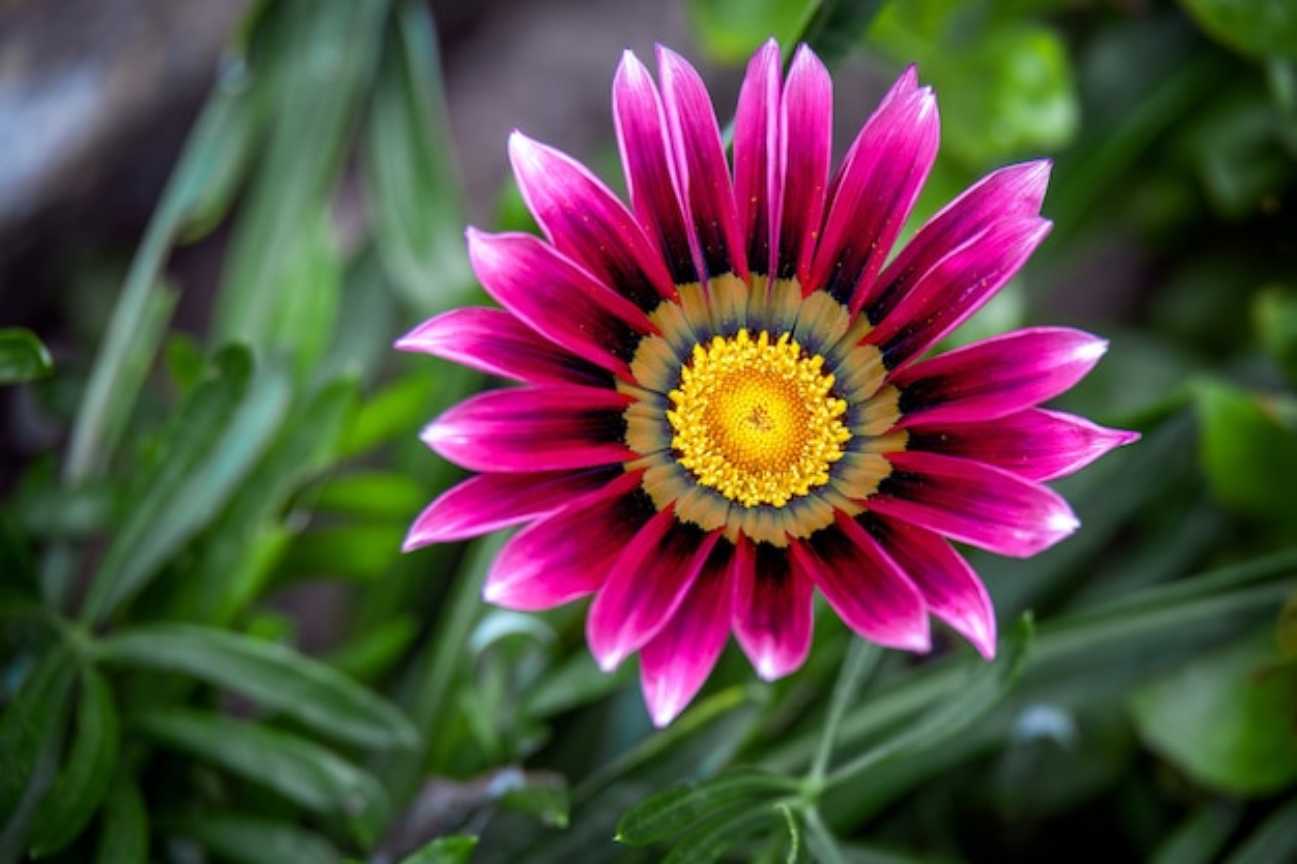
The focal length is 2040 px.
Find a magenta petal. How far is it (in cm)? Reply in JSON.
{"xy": [759, 156], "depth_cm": 21.2}
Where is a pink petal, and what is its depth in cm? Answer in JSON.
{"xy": [875, 193], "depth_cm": 21.4}
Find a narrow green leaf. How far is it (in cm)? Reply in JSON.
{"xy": [139, 286], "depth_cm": 30.0}
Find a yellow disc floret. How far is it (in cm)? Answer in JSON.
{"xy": [757, 419], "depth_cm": 22.7}
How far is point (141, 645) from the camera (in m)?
0.263
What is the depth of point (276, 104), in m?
0.323
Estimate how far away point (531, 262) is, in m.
0.211
